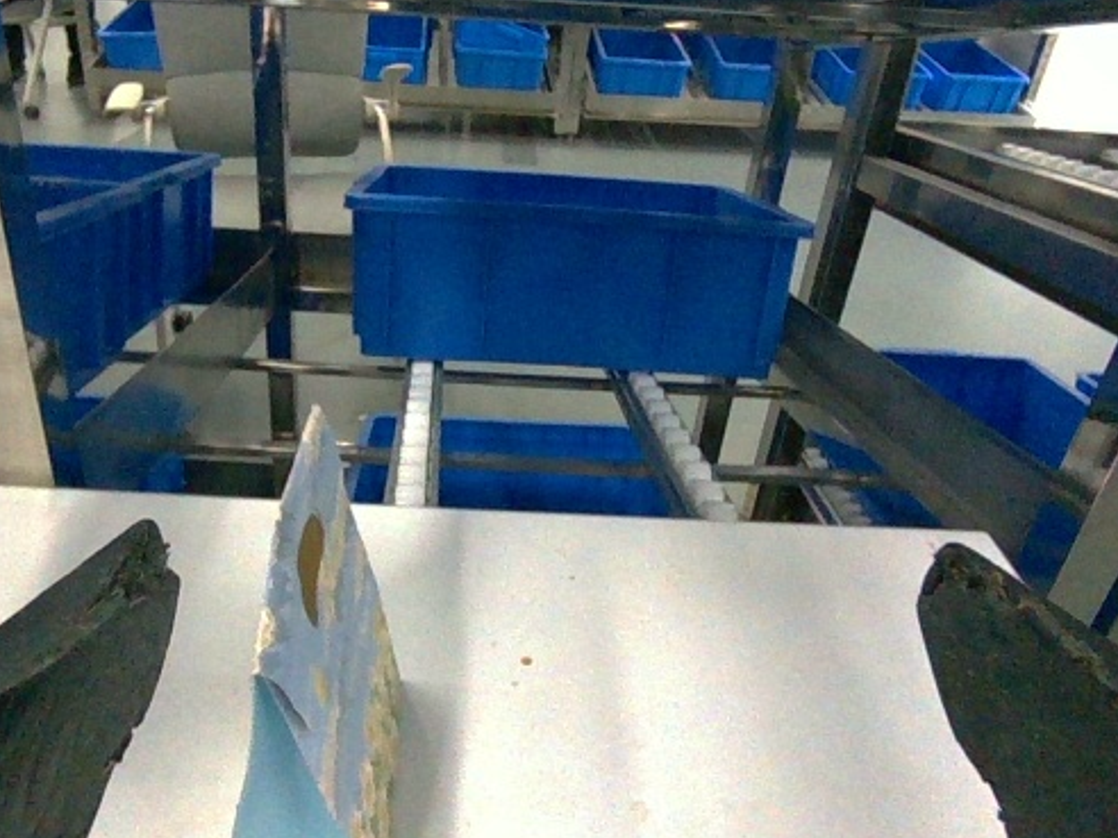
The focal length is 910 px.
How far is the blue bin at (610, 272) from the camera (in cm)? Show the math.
Actual size ≈ 44.0 cm
Endpoints: (356, 258), (787, 283)
Size in the image = sqrt((787 - 356)^2 + (283 - 258)^2) = 432 px
Depth = focal length * actual size / size in the image = 910 * 44.0 / 432 = 92.7 cm
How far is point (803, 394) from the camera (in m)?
0.984
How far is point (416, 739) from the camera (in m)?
0.396
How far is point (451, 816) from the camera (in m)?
0.366
